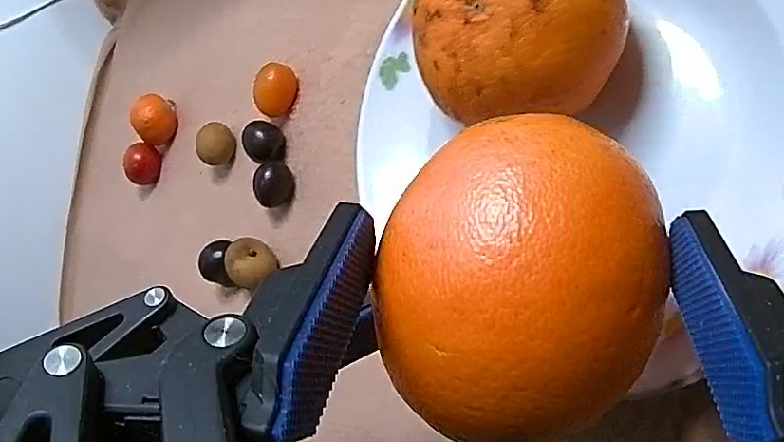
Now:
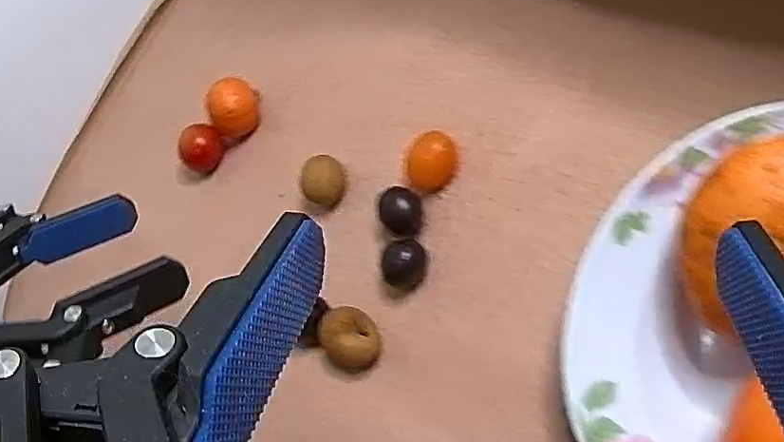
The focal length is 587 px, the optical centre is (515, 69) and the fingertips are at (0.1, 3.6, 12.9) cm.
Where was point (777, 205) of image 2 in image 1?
out of view
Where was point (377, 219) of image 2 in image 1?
[249, 156]
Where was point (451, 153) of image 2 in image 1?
[287, 77]
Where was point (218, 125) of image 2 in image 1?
[146, 139]
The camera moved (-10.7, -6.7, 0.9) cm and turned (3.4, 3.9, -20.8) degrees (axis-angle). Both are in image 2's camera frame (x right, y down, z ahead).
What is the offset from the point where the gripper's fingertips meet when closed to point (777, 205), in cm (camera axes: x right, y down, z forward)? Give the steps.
Same point in image 1: out of view, so can't triangulate
Estimated depth: about 16.7 cm
Right of the camera: about 8.2 cm
Down from the camera: about 4.3 cm
From the fingertips = (right, down, depth) - fingertips = (8.2, 4.3, 16.7) - (0.1, 3.6, 12.9) = (8.1, 0.7, 3.8) cm
Between the fingers? no
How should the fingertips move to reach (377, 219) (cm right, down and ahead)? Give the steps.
Same point in image 1: (249, 156)
Lens distortion: too large to triangulate
Estimated depth: about 28.2 cm
Right of the camera: about -6.9 cm
Down from the camera: about 7.5 cm
From the fingertips = (right, down, depth) - fingertips = (-6.9, 7.5, 28.2) - (0.1, 3.6, 12.9) = (-7.0, 3.9, 15.3) cm
Between the fingers? no
